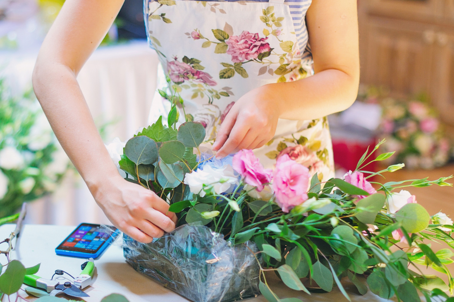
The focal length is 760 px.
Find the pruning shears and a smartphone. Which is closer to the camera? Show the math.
Pruning shears: pixel (65, 281), depth ≈ 111.7 cm
Smartphone: pixel (87, 241), depth ≈ 126.0 cm
Comparison: 111.7 < 126.0
Closer to the camera: pruning shears
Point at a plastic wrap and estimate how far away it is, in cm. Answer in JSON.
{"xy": [197, 265], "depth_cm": 105.7}
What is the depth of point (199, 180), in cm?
103.0
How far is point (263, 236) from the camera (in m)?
1.057
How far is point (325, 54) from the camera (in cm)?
135.2
